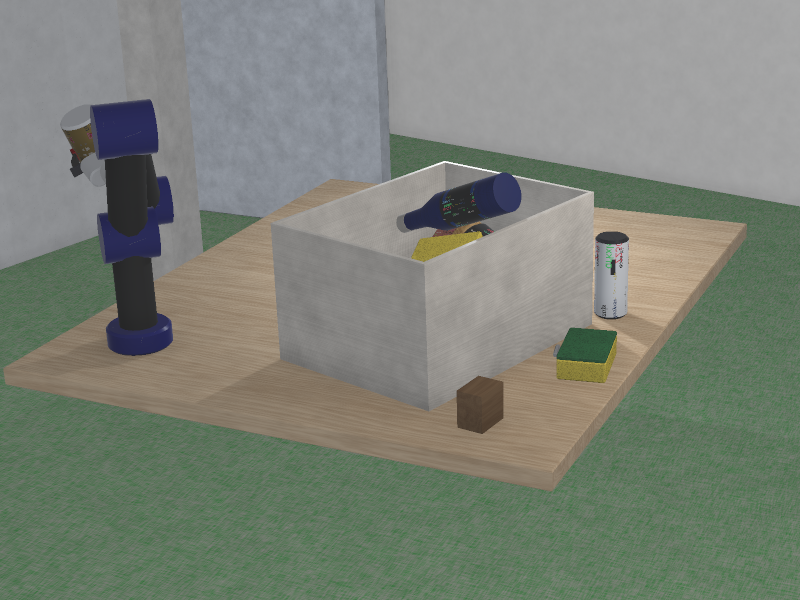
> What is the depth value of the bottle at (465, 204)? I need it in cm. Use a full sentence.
Looking through the camera, the bottle at (465, 204) is about 216 cm away.
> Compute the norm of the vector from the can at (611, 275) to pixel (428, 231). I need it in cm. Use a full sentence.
Measured point to point, the can at (611, 275) and pixel (428, 231) are 32 cm apart.
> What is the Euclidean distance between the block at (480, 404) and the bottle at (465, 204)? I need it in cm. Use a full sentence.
The distance of the block at (480, 404) from the bottle at (465, 204) is about 36 cm.
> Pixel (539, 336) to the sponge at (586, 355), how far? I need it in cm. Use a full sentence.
The vector from pixel (539, 336) to the sponge at (586, 355) has a length of 12 cm.
